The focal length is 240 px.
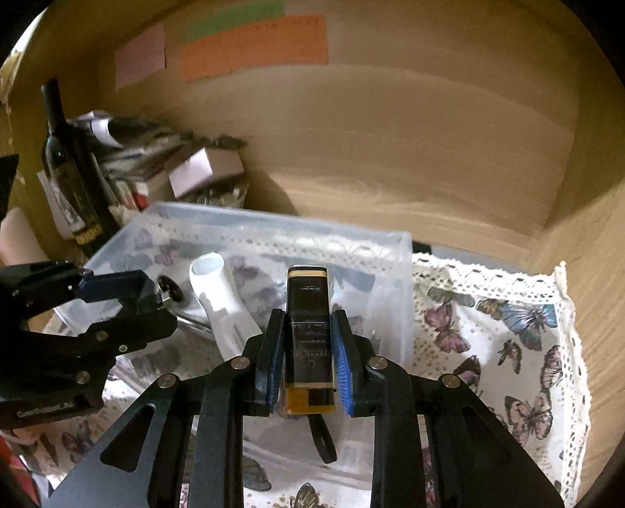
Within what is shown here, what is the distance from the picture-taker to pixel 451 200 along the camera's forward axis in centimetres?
24.9

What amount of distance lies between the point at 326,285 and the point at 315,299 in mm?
11

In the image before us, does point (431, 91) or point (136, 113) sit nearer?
point (431, 91)

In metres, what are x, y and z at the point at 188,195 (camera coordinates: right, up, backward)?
(-0.149, 0.079, -0.270)

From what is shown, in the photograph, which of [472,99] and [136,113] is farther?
[136,113]

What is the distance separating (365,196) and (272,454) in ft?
0.925

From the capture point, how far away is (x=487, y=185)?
8.57 inches

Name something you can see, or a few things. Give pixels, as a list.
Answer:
- butterfly-print cloth (508,332)
- dark wine bottle (70,176)

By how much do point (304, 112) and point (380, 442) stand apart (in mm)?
290

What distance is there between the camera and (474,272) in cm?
21.5

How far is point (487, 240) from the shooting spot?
0.258 meters

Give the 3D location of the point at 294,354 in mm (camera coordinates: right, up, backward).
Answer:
(-5, -44, -105)

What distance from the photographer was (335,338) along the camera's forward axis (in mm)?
102

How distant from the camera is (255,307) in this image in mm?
212

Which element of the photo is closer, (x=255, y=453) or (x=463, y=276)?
(x=255, y=453)

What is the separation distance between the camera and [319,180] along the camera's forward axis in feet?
0.958

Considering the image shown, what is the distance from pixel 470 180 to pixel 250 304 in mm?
278

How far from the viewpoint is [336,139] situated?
0.252m
